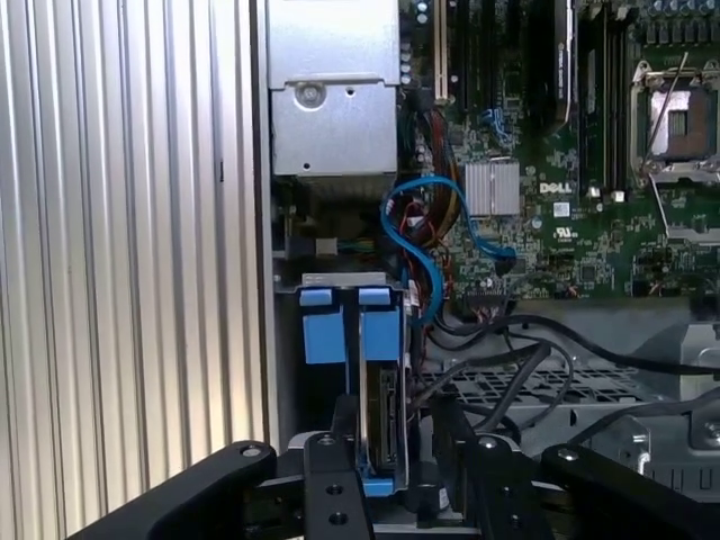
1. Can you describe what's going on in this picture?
A black gripper reaches into an open computer case, with its fingers around a drive bay that has blue plastic parts. A green circuit board and a tangle of cables fill the right side, and a silvery metal box sits near the top. On the left is a large ridged metal surface.
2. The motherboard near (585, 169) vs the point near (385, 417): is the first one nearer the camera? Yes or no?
no
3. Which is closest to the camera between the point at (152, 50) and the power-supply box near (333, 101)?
the power-supply box near (333, 101)
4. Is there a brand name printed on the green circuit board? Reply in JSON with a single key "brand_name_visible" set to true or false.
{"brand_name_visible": true}
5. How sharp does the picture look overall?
Fairly sharp, slightly grainy
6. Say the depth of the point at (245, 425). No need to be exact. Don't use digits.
sixteen inches
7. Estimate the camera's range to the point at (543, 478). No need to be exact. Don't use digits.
four inches
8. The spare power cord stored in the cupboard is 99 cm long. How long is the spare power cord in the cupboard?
The spare power cord is 99 cm long.
